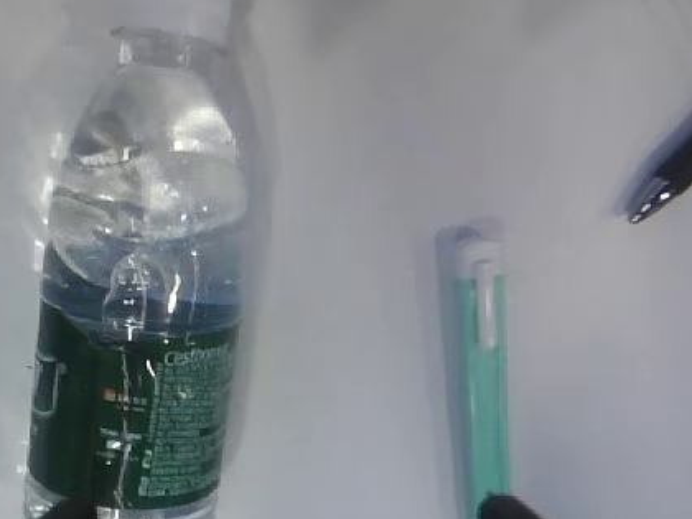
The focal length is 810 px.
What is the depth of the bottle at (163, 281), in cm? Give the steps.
Real size: about 5.7 cm
Endpoints: (44, 271), (241, 288)
Apparent size = sqrt((241 - 44)^2 + (288 - 271)^2) = 198 px
Distance = focal length * real size / apparent size = 810 * 5.7 / 198 = 23.3 cm
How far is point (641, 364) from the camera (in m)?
0.294
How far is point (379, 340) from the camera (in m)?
0.286
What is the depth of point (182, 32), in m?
0.221
